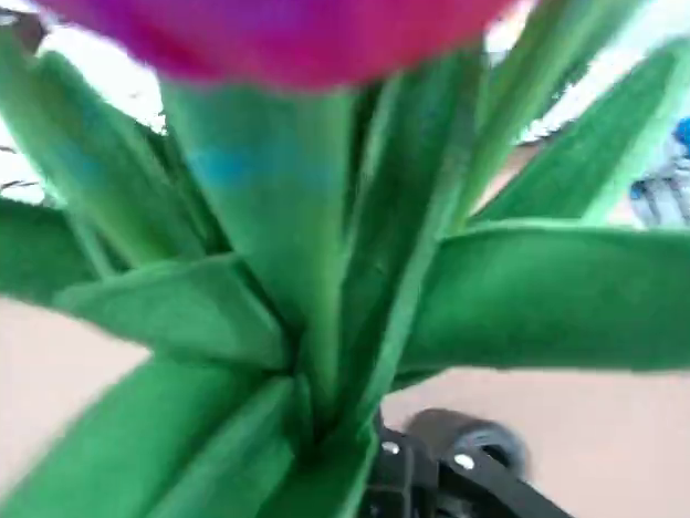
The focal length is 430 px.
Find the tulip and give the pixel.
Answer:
(316, 216)

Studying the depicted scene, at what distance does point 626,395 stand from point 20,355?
91.2 cm

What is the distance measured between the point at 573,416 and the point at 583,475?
0.084 m

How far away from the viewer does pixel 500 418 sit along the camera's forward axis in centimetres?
64.1

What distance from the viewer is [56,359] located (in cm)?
60.3

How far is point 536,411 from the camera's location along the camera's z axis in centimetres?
64.9

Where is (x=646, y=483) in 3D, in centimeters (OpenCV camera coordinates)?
(45.9, 34.1, 63.5)

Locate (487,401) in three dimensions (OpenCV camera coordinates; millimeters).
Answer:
(217, 217, 646)

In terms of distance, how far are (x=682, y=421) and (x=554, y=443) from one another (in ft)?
0.728

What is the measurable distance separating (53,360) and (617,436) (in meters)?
0.847

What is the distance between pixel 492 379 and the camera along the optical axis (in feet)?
2.156

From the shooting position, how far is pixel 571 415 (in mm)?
652

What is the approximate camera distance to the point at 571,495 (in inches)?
24.43

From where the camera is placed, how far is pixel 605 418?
65.5cm

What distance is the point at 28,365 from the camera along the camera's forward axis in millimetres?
598
